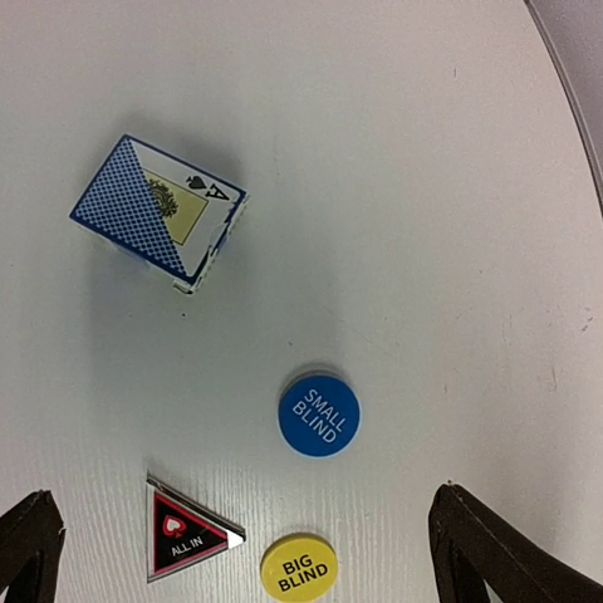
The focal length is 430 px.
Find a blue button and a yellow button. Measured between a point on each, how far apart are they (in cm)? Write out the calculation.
Blue button: pixel (320, 411), depth ≈ 25.2 cm
Yellow button: pixel (300, 564), depth ≈ 23.7 cm
Offset in the image plane ≈ 10.0 cm
Depth offset = 25.2 - 23.7 = 1.5 cm
Distance = √(offset in the image plane² + depth offset²) = √(10.0² + 1.5²) = 10.1 cm
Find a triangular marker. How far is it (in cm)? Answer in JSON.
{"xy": [186, 533], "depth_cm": 23.5}
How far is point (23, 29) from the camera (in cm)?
28.8
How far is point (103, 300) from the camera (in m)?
0.259
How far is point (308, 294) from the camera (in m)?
0.267
